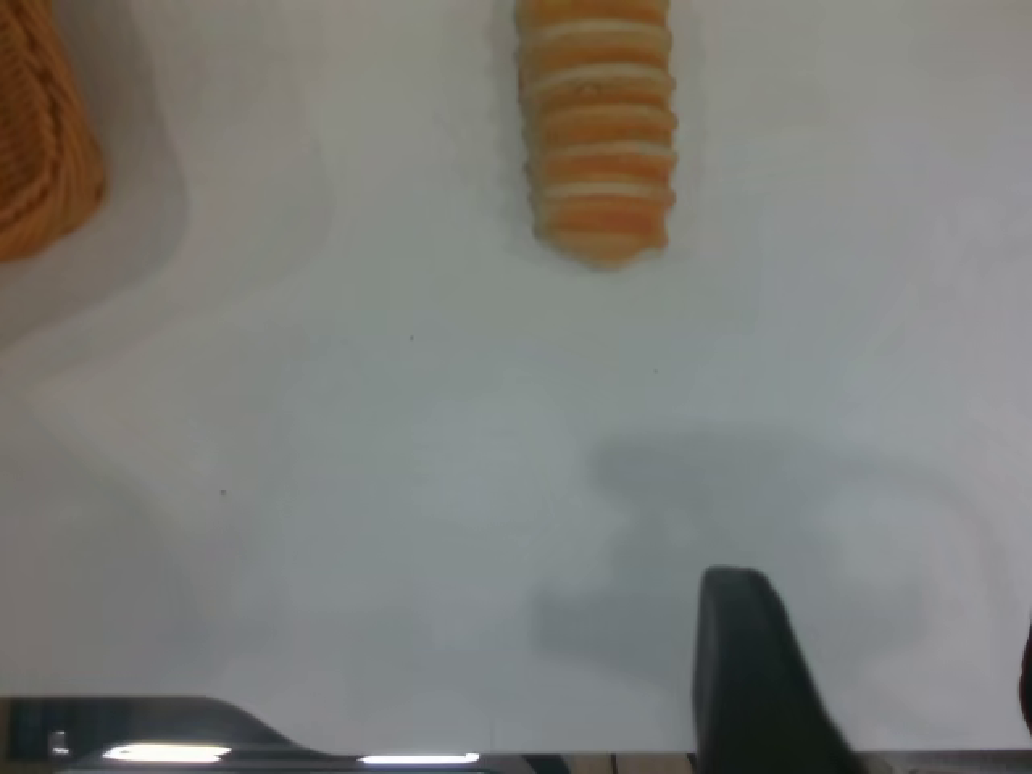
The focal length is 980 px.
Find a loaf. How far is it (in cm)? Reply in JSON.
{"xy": [595, 131], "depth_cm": 39.5}
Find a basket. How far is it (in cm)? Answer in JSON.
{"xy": [41, 145], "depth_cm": 40.6}
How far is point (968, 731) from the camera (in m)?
0.412
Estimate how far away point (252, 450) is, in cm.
42.5
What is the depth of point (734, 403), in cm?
42.4
